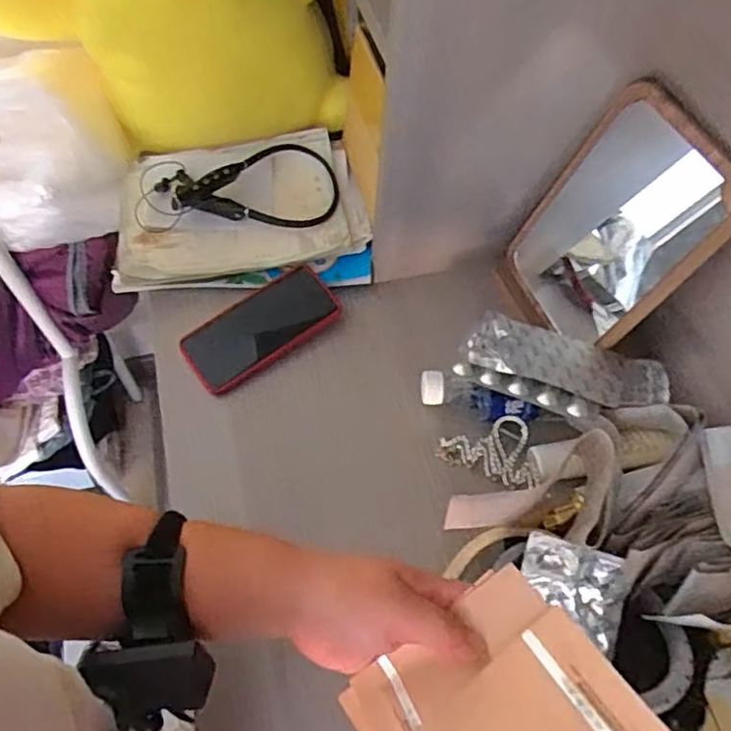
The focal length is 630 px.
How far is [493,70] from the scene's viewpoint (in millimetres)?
505

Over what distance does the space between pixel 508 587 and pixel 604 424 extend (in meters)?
0.21

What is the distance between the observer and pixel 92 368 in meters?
1.09

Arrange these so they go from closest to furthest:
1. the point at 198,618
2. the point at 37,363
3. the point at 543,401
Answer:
the point at 198,618 → the point at 543,401 → the point at 37,363

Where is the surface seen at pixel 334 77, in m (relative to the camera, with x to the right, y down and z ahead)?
(-0.036, -0.336, 0.716)

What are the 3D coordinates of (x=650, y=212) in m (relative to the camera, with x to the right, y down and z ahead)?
(0.666, -0.360, 1.493)

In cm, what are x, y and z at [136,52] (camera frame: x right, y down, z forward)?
(-24.4, -33.4, 64.3)

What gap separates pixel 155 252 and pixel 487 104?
380 mm

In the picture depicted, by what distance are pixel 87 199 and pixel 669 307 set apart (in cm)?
64.0

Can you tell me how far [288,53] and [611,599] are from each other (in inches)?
23.75

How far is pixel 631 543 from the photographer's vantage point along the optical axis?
50.7cm

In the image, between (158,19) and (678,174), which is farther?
(678,174)

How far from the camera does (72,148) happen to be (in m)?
0.70

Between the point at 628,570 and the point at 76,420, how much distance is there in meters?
0.87

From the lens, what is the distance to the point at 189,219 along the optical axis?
68.8 cm

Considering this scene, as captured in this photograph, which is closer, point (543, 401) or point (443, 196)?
point (543, 401)

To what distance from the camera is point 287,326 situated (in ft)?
2.17

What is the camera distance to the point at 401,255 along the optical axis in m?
0.69

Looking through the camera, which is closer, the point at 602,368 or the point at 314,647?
the point at 314,647

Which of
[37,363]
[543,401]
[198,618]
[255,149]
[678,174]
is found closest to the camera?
[198,618]

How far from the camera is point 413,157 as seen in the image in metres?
0.58

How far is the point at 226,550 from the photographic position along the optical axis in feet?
1.28

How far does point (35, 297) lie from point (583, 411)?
741 millimetres
